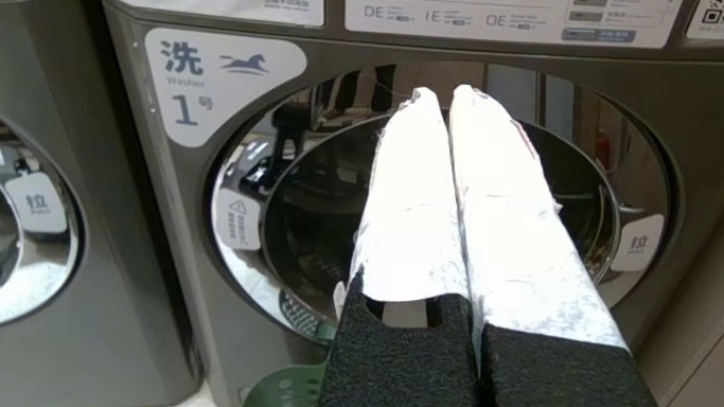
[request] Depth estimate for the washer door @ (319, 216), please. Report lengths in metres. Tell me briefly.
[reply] Close to 0.799m.
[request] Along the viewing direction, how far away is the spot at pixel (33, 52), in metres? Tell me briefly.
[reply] The spot at pixel (33, 52) sits about 0.663m away.
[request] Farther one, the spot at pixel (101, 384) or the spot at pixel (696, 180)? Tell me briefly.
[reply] The spot at pixel (101, 384), it's more distant.
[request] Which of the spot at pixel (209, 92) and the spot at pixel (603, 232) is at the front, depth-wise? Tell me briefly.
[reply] I'd say the spot at pixel (209, 92).
